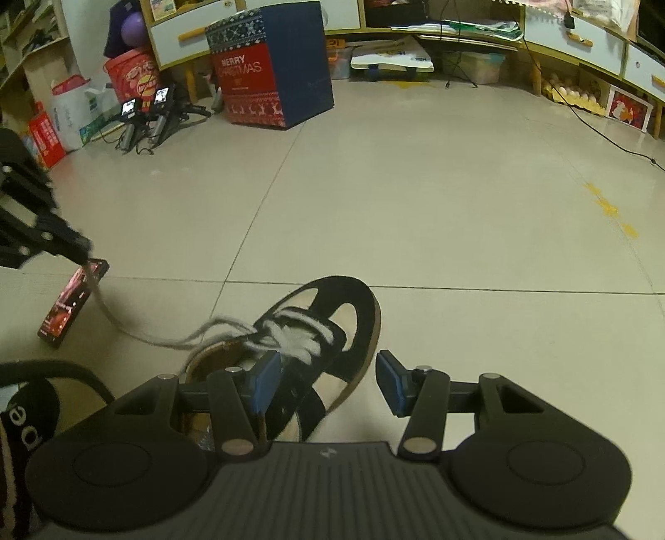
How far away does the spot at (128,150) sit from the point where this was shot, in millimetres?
779 mm.
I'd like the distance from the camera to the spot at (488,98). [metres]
0.741 m.
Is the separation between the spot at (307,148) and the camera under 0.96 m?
Yes.
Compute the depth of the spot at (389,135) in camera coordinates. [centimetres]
56.5 cm.
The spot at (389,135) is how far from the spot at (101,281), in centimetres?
58.5 cm.
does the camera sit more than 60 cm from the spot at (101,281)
No.
